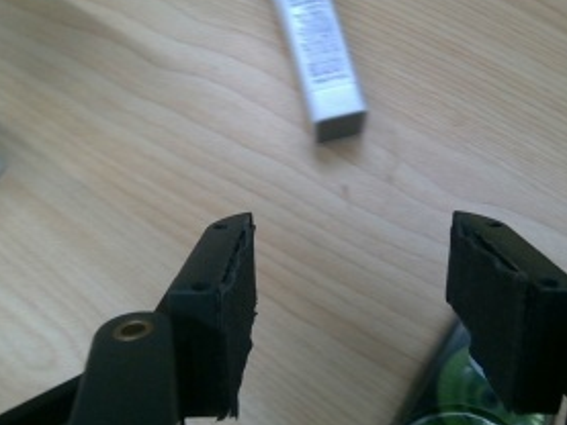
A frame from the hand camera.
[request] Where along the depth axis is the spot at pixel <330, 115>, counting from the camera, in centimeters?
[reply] 15.1
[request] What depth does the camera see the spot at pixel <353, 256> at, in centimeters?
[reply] 15.5
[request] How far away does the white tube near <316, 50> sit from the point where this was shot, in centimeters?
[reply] 15.8
